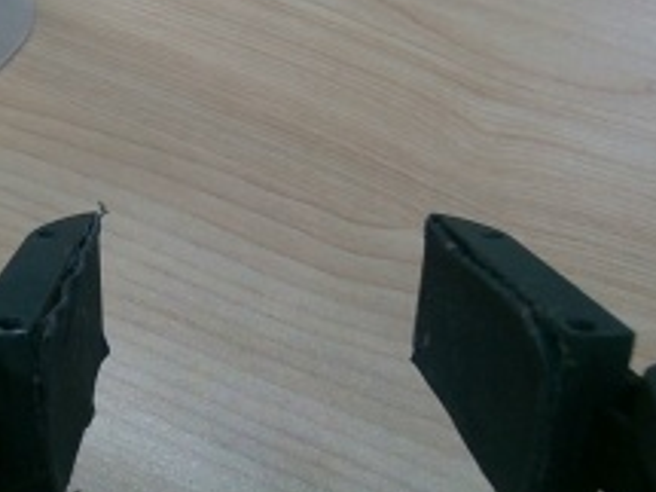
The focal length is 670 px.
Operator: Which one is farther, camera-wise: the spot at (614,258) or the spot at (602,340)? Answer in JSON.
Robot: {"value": "spot at (614,258)"}
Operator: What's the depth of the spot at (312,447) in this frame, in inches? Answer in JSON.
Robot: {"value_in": 6.2}
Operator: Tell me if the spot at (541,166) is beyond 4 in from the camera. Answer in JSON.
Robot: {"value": true}
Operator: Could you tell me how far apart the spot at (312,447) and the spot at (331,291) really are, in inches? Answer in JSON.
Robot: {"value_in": 1.6}
